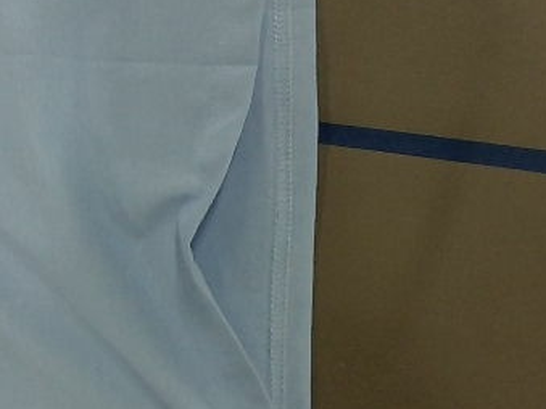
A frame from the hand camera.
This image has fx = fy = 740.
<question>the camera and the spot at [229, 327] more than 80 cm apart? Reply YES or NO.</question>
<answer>NO</answer>
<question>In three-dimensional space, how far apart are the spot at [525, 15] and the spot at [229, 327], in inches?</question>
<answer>7.5 in</answer>
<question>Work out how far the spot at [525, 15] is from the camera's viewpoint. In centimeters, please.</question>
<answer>32.4 cm</answer>
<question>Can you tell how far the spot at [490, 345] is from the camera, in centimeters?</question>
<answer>33.4 cm</answer>
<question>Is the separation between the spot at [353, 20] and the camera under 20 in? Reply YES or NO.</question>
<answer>YES</answer>
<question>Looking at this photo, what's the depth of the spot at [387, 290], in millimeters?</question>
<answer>336 mm</answer>
